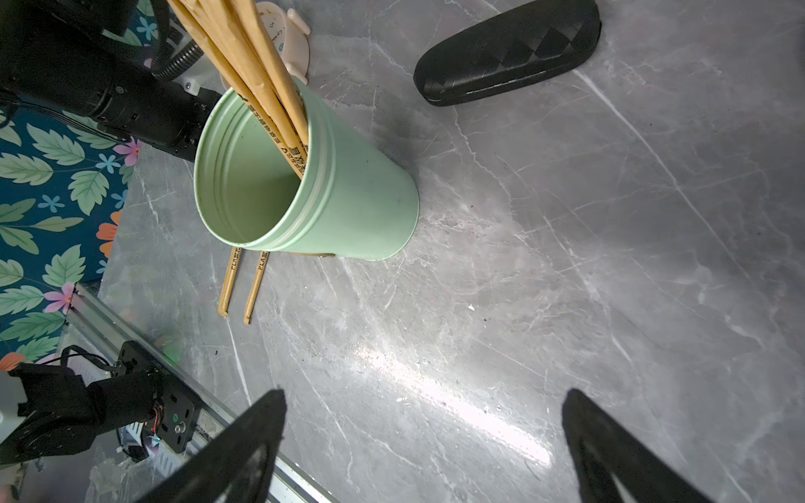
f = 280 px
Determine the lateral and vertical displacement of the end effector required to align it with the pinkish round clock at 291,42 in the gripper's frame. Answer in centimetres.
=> 15.7 cm left and 14.1 cm up.
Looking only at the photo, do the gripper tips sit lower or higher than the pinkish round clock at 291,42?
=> Lower.
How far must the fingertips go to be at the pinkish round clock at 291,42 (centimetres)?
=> 41.1 cm.
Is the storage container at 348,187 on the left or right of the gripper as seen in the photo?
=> Left.
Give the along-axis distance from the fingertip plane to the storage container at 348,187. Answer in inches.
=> 4.8 in.
